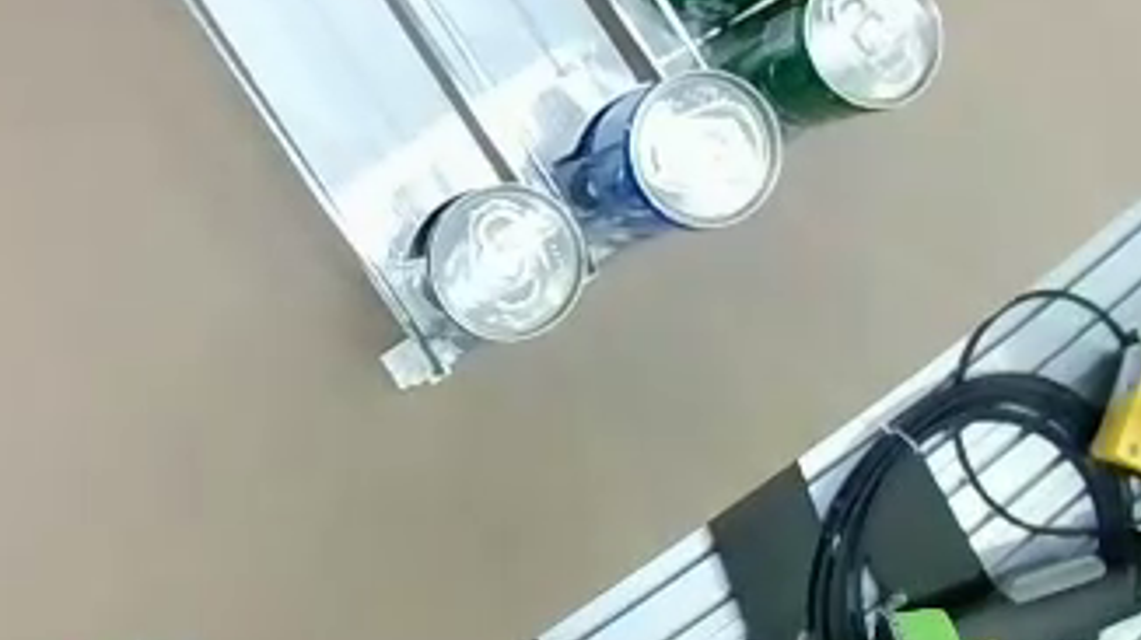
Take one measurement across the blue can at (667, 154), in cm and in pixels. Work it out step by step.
Physical size ≈ 4.8 cm
Edge pixels: (644, 90), (694, 228)
Size in pixels = √((694 - 644)² + (228 - 90)²) = 147 px
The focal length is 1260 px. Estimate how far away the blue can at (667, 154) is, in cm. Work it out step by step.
Depth = focal length × physical size / size in pixels = 1260 × 4.8 / 147 = 41.1 cm
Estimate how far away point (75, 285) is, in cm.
52.5
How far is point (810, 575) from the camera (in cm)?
71.3
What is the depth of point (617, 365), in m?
0.551
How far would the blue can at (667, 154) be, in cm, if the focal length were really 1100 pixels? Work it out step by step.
Depth = focal length × physical size / size in pixels = 1100 × 4.8 / 147 = 35.9 cm
